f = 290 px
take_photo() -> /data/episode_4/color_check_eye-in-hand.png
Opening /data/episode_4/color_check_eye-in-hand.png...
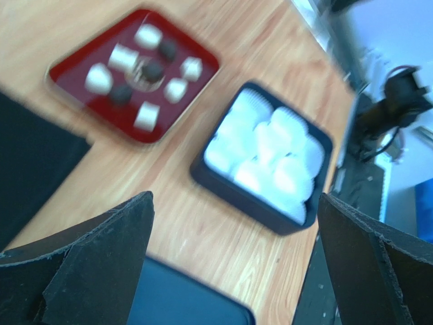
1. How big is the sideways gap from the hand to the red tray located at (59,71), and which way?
Left 23.2 cm
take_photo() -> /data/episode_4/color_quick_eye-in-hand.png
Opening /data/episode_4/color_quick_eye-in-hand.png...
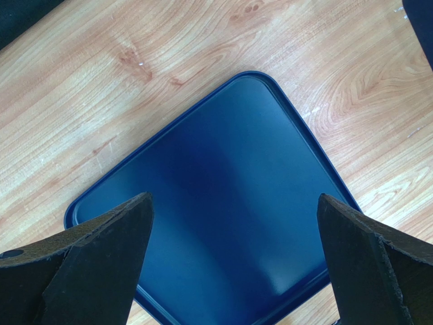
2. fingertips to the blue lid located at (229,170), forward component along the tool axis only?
6.1 cm
